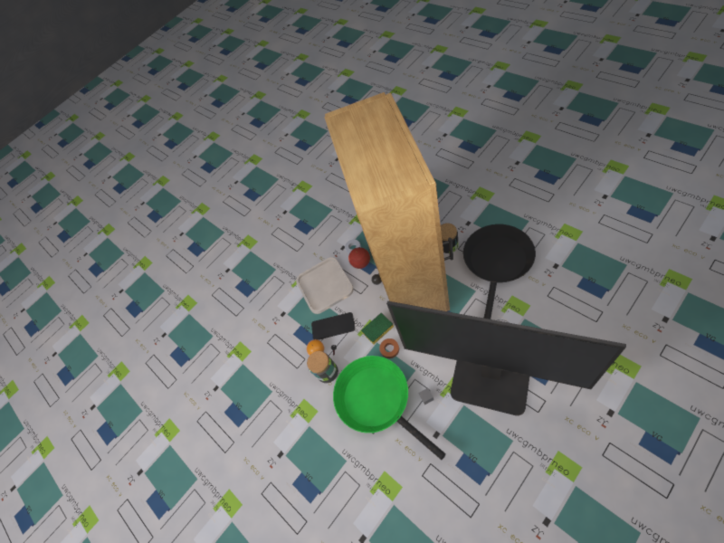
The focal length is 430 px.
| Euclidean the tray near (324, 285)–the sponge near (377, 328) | 0.29 metres |
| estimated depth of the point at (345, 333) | 1.52 metres |
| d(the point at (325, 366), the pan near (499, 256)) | 0.72 metres |
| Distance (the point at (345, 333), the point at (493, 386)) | 0.52 metres |
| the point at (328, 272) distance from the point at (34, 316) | 1.33 metres |
